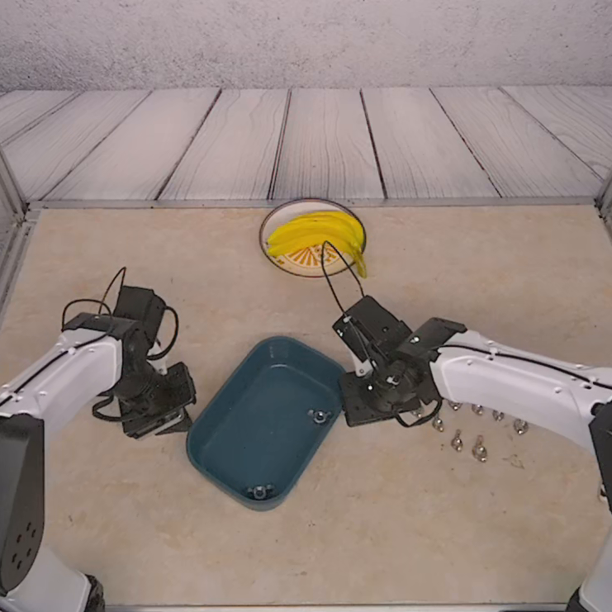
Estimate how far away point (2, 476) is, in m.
0.456
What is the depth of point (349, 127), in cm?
114.2
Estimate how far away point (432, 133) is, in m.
1.152
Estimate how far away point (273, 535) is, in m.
0.836
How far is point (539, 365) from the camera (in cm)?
56.4
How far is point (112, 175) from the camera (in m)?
1.223
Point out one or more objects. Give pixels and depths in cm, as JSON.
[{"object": "yellow banana bunch", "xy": [340, 230], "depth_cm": 111.9}]
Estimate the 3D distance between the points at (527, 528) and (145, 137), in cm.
87.9
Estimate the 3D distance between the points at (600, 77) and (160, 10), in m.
0.741
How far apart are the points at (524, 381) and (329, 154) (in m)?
0.705
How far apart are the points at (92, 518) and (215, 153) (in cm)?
65.4
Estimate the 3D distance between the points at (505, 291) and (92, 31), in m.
0.824
